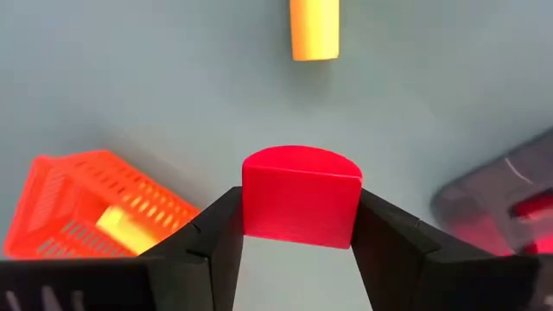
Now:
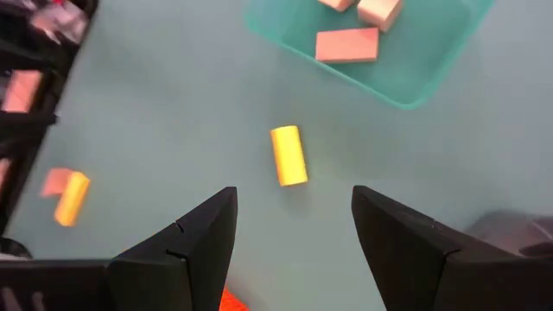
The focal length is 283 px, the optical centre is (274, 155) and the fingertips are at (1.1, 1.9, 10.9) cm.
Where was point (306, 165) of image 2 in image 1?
[340, 36]
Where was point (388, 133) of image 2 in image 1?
out of view
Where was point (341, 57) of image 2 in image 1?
out of view
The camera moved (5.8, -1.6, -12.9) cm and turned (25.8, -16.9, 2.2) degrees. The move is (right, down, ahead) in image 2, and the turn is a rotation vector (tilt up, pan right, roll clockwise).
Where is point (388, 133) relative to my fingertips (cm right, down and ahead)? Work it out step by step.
Same point in image 1: out of view, so can't triangulate
Estimated depth ≈ 27.9 cm
Right of the camera = (x − centre x) × depth ÷ focal length = (388 − 274) × 27.9 ÷ 283 = 11.2 cm
Down from the camera = (y − centre y) × depth ÷ focal length = (133 − 155) × 27.9 ÷ 283 = -2.2 cm
From the fingertips = (right, down, depth) − fingertips = (11.2, -2.2, 27.9) − (1.1, 1.9, 10.9) = (10.1, -4.1, 17.0) cm
Between the fingers? no
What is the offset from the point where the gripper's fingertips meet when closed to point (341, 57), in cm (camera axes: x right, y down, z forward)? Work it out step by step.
Same point in image 1: out of view, so can't triangulate
Estimated depth ≈ 28.3 cm
Right of the camera = (x − centre x) × depth ÷ focal length = (341 − 274) × 28.3 ÷ 283 = 6.7 cm
Down from the camera = (y − centre y) × depth ÷ focal length = (57 − 155) × 28.3 ÷ 283 = -9.8 cm
From the fingertips = (right, down, depth) − fingertips = (6.7, -9.8, 28.3) − (1.1, 1.9, 10.9) = (5.6, -11.7, 17.4) cm
Between the fingers? no
